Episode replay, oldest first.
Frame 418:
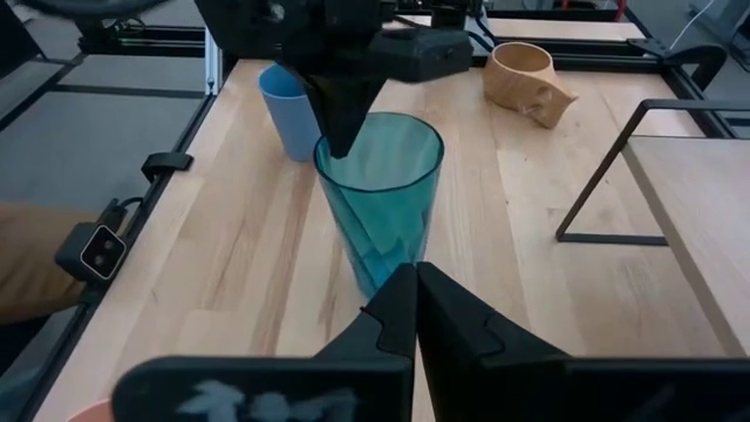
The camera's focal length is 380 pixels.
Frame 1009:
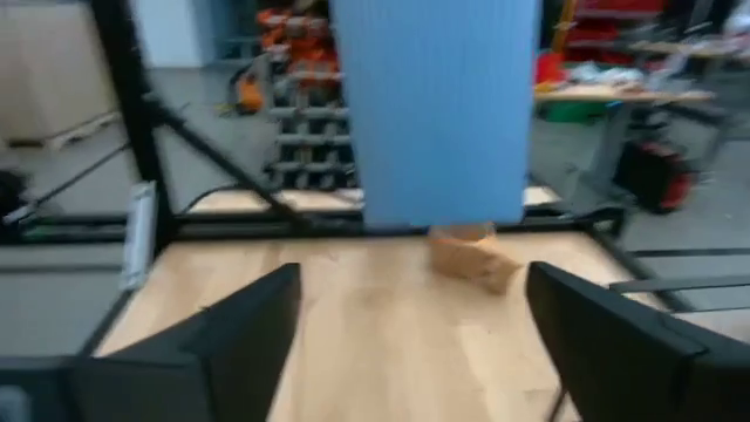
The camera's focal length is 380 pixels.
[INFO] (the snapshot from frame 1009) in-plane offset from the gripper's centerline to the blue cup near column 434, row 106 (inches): 0.3 to the right / 1.8 up
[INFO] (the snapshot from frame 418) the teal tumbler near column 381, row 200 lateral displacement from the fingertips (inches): 0.3 to the left
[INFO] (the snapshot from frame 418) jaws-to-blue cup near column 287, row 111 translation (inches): 4.4 to the left / 0.5 up / 13.4 forward
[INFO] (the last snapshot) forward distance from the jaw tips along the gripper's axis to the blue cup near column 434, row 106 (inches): 1.0
